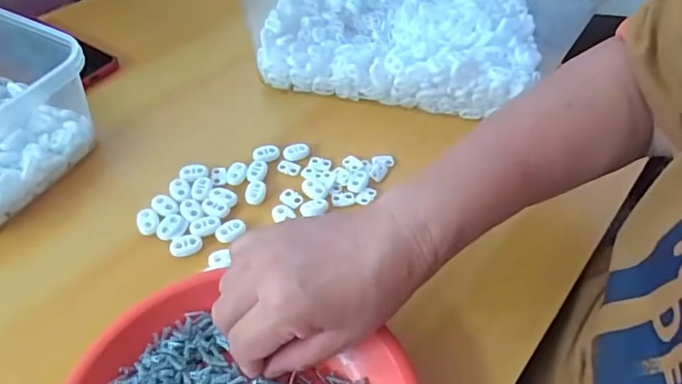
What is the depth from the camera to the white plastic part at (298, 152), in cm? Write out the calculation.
Opposite edges: (282, 155), (310, 149)
Real span across the view ≈ 2.4 cm
Span in the image = √((310 − 282)² + (155 − 149)²) = 29 px
Focal length ≈ 500 px
Depth = focal length × real span ÷ span in the image = 500 × 2.4 ÷ 29 = 41.4 cm
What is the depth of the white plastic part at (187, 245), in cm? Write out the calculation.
Opposite edges: (169, 249), (202, 242)
Real span across the view ≈ 2.5 cm
Span in the image = √((202 − 169)² + (249 − 242)²) = 34 px
Depth = focal length × real span ÷ span in the image = 500 × 2.5 ÷ 34 = 36.8 cm
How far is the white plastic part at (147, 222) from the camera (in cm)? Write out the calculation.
Opposite edges: (147, 208), (147, 235)
Real span across the view ≈ 2.0 cm
Span in the image = 235 − 208 = 27 px
Depth = focal length × real span ÷ span in the image = 500 × 2.0 ÷ 27 = 37.0 cm
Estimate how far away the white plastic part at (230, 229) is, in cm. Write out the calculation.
Opposite edges: (217, 240), (242, 221)
Real span across the view ≈ 2.3 cm
Span in the image = √((242 − 217)² + (240 − 221)²) = 31 px
Depth = focal length × real span ÷ span in the image = 500 × 2.3 ÷ 31 = 37.1 cm
